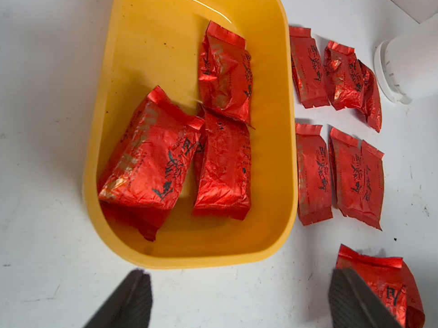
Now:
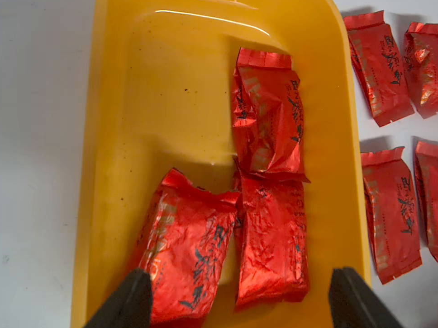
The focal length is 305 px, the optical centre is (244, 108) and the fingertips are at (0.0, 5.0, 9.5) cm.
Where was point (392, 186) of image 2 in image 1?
[313, 151]
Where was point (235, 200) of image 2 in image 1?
[200, 127]
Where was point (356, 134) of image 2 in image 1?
[291, 99]
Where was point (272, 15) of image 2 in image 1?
[234, 7]
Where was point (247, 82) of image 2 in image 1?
[213, 47]
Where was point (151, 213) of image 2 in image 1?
[135, 118]
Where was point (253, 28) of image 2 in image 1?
[219, 14]
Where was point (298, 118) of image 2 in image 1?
[249, 80]
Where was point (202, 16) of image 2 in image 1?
out of view
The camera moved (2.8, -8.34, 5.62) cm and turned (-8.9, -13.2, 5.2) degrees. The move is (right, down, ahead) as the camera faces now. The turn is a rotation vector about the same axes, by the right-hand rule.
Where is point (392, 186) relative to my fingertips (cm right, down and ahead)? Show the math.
Same point in image 1: (313, 151)
Lens distortion: small
Without the rotation = (313, 151) rotated by (8.9, 13.2, -5.2) degrees = (393, 95)
Shift in y = 95 - 186 = -91 px
Pixels from centre = 95 - 108 = -13 px
Depth = (focal length * move down - pixels from centre * move ahead) / shift = (305 * (-8.34) - (-13) * 5.62) / (-91) = (-2543.7 - (-73.06)) / (-91) = -2470.64 / (-91) = 27.1 cm
Right of the camera: about 13.2 cm
Down from the camera: about 6.6 cm
From the fingertips = (right, down, depth) - fingertips = (13.2, 6.6, 27.1) - (0.0, 5.0, 9.5) = (13.2, 1.6, 17.6) cm
Between the fingers? no
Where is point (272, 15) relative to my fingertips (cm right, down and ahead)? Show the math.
Same point in image 1: (234, 7)
Lens distortion: small
Without the rotation = (234, 7) rotated by (8.9, 13.2, -5.2) degrees = (295, -53)
Shift in y = -53 - 15 = -68 px
Pixels from centre = -53 - 108 = -161 px
Depth = (focal length * move down - pixels from centre * move ahead) / shift = (305 * (-8.34) - (-161) * 5.62) / (-68) = (-2543.7 - (-904.82)) / (-68) = -1638.88 / (-68) = 24.1 cm
Right of the camera: about 2.2 cm
Down from the camera: about -6.9 cm
From the fingertips = (right, down, depth) - fingertips = (2.2, -6.9, 24.1) - (0.0, 5.0, 9.5) = (2.2, -11.9, 14.6) cm
Between the fingers? no
